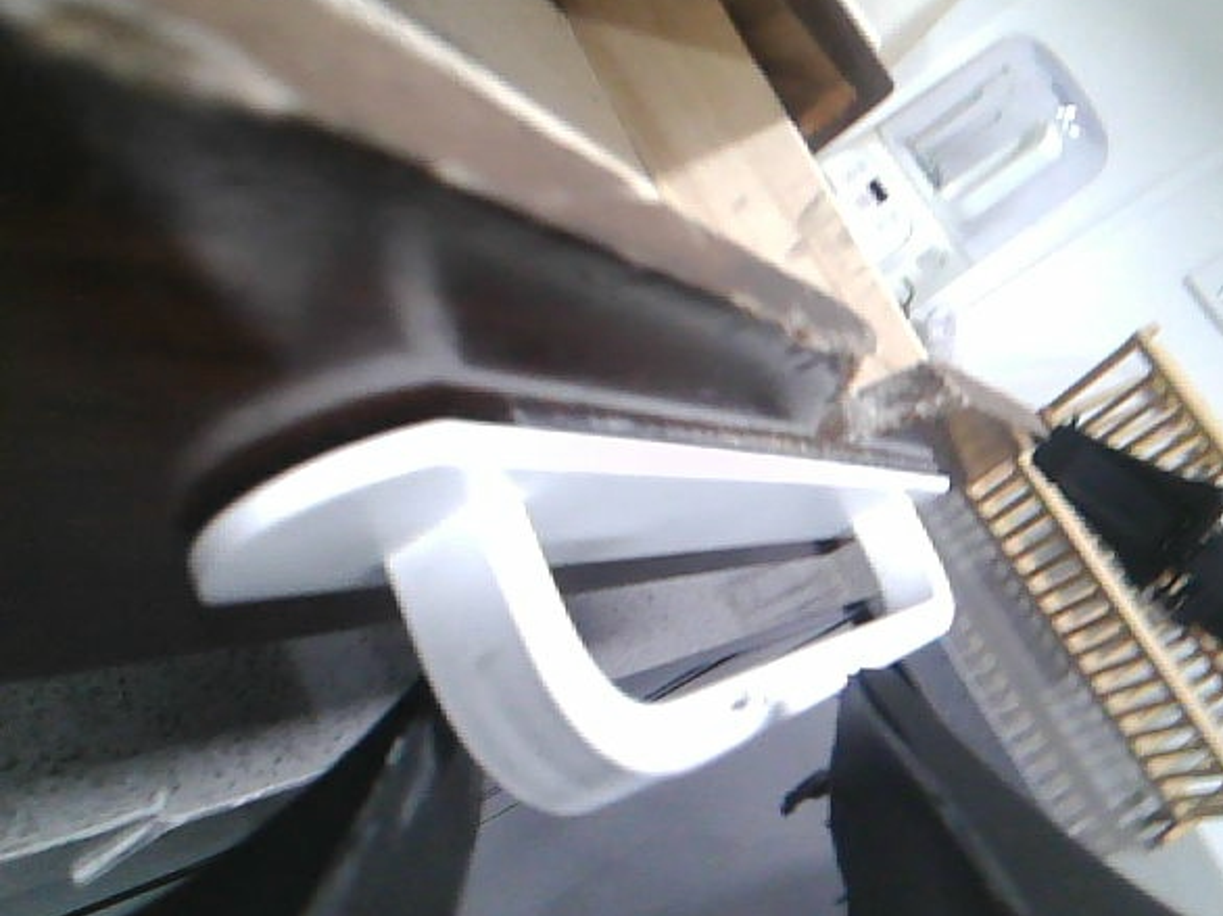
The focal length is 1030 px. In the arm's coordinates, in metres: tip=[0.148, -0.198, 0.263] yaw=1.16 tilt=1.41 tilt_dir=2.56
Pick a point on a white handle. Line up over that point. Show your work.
White handle: pixel (535, 710)
Spot straight below the gripper: (665, 736)
Error right in the picture ≈ -0.025 m
Error up in the picture ≈ -0.016 m, ignoring height (the point only appears above the landing spot because of the viewpoint)
Picture right, in the arm's axes = (cos(yaw), sin(yaw)) = (cos(1.16), sin(1.16)) = (0.399, 0.917)
Picture up, in the arm's axes = (-sin(yaw), cos(yaw)) = (-0.917, 0.399)
Move = error right · picture right + error up · picture up = -0.025 · (0.399, 0.917) + (-0.016) · (-0.917, 0.399) = (0.005, -0.029) m
Goal = tip + move = (0.148, -0.198) + (0.005, -0.029) = (0.153, -0.227) m
Length of the move = √(0.005² + (-0.029)²) = 0.029 m
Lined up before moving (within 0.02 m)? 0.029 ≥ 0.02, so no
